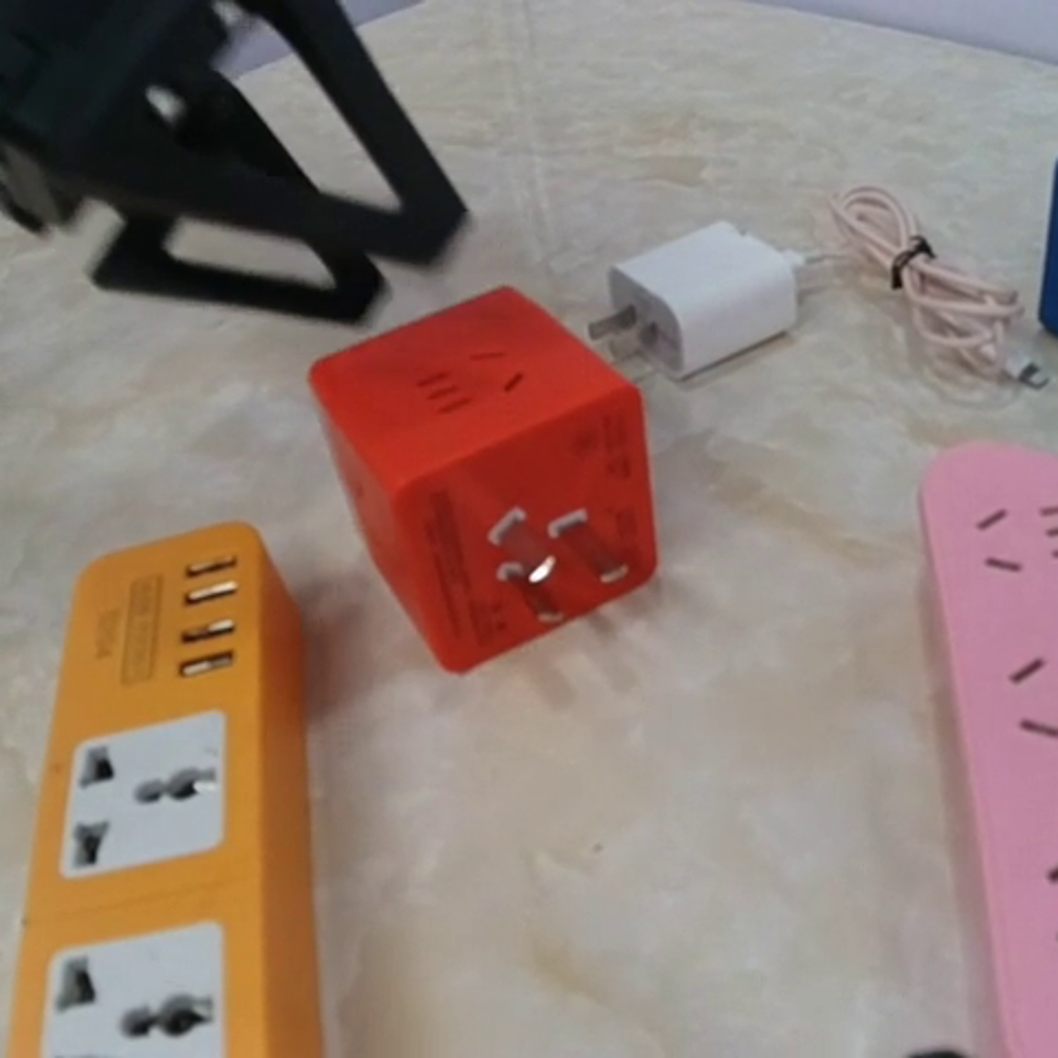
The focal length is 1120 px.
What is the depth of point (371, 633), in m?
0.28
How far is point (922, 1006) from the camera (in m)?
0.18
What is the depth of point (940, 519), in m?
0.23
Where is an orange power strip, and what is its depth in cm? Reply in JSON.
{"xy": [168, 924], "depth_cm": 18.9}
